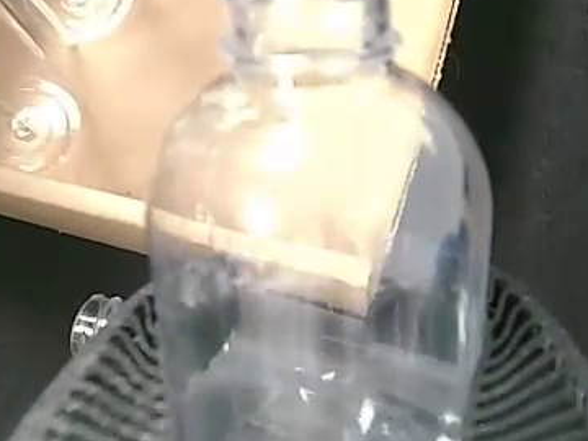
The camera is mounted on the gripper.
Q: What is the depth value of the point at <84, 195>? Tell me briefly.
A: Looking through the camera, the point at <84, 195> is about 0.184 m away.
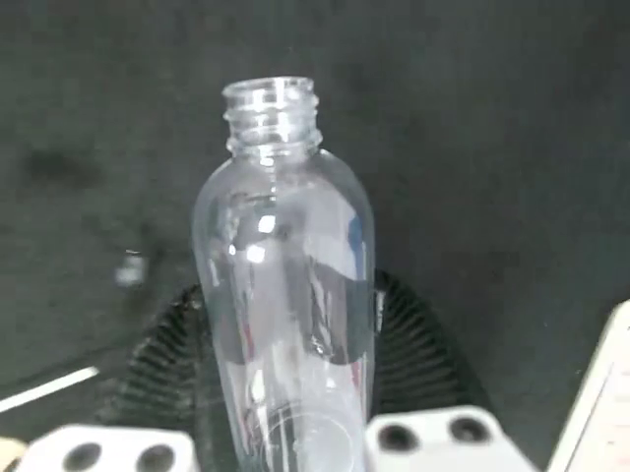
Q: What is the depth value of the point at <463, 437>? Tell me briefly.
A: Looking through the camera, the point at <463, 437> is about 0.077 m away.
